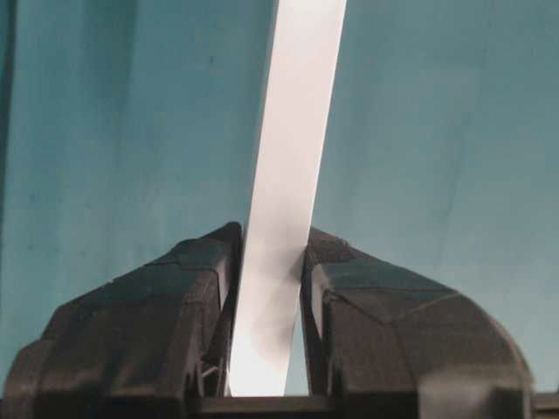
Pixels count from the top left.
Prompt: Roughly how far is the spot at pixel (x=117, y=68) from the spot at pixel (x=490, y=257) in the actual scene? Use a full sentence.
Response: From the spot at pixel (x=117, y=68) to the spot at pixel (x=490, y=257) it is 0.290 m.

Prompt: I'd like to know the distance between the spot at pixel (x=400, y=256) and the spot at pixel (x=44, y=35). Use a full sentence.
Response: The distance from the spot at pixel (x=400, y=256) to the spot at pixel (x=44, y=35) is 0.278 m.

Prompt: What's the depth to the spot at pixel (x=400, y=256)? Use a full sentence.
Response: From where the picture was taken, the spot at pixel (x=400, y=256) is about 0.398 m away.

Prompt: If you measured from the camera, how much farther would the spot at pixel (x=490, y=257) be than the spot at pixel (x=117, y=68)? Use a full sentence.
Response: In this image, the spot at pixel (x=490, y=257) is behind the spot at pixel (x=117, y=68) by roughly 0.061 m.

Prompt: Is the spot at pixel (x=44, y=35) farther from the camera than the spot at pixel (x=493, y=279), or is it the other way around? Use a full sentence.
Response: Looking at the spot at pixel (x=44, y=35) and the spot at pixel (x=493, y=279), the one further back is the spot at pixel (x=493, y=279).

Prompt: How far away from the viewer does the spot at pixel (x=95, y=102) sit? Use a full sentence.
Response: From the viewpoint of this photo, the spot at pixel (x=95, y=102) is 0.348 m away.

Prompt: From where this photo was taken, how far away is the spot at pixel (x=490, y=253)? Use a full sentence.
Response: From the lens, the spot at pixel (x=490, y=253) is about 0.405 m away.

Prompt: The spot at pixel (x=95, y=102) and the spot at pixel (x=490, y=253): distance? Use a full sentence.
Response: The spot at pixel (x=490, y=253) lies at a distance from the spot at pixel (x=95, y=102) of about 0.293 m.

